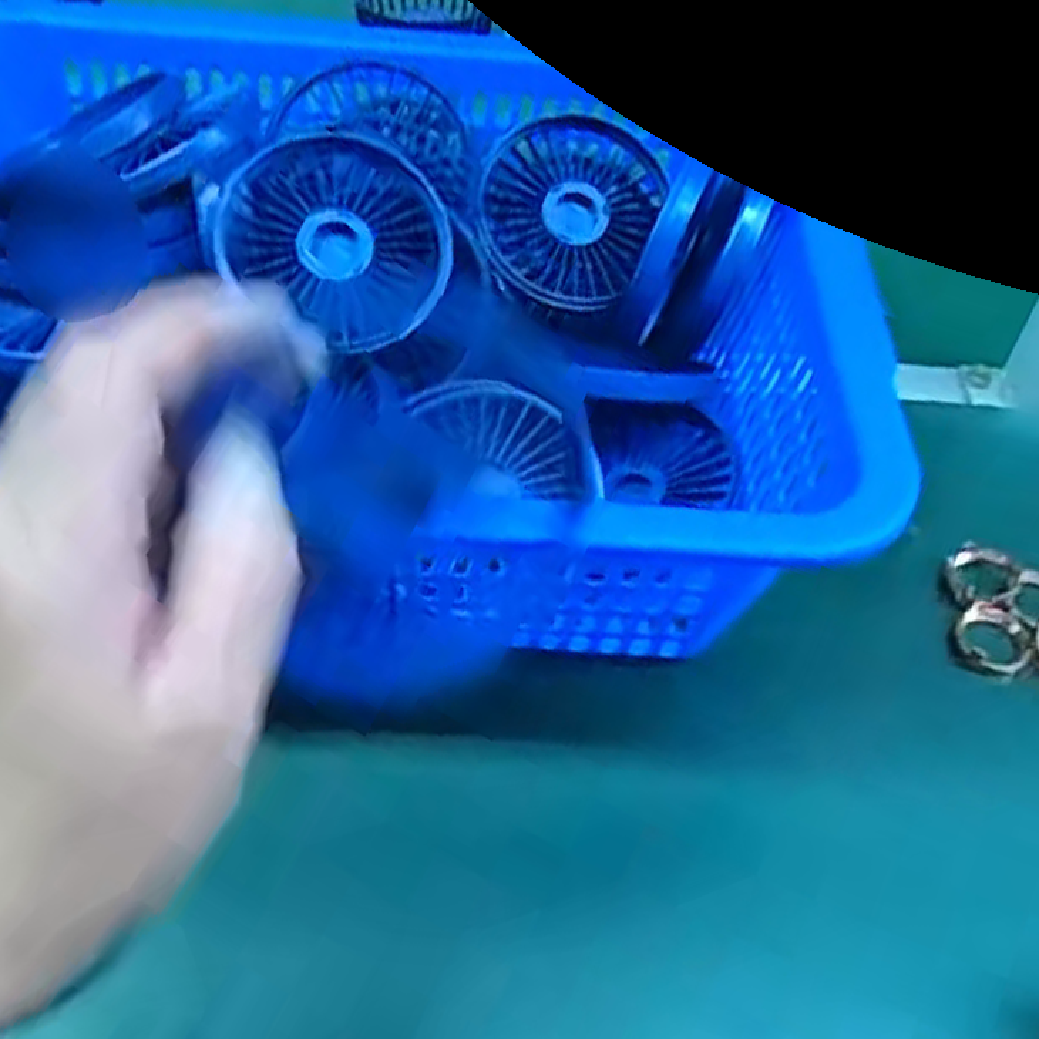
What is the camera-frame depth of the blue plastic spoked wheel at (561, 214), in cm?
48.6
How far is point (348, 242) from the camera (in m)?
0.440
